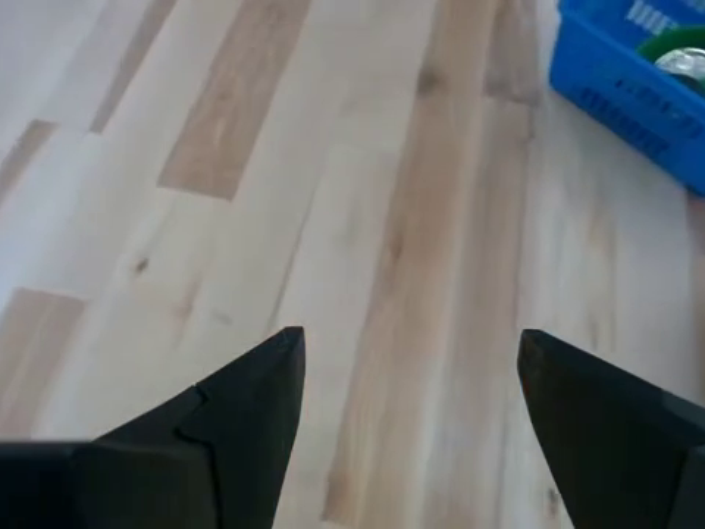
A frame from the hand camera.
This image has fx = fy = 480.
Give me the range from the camera to pixel (671,184). Give it in cm. Return JSON.
Answer:
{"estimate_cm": 28.6}
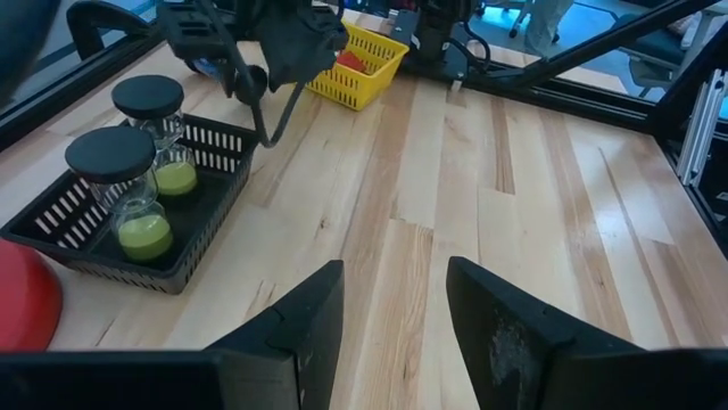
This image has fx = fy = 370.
Give me the range from the camera to pixel (639,150). Give it in cm. Return JSON.
Answer:
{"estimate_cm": 51.3}
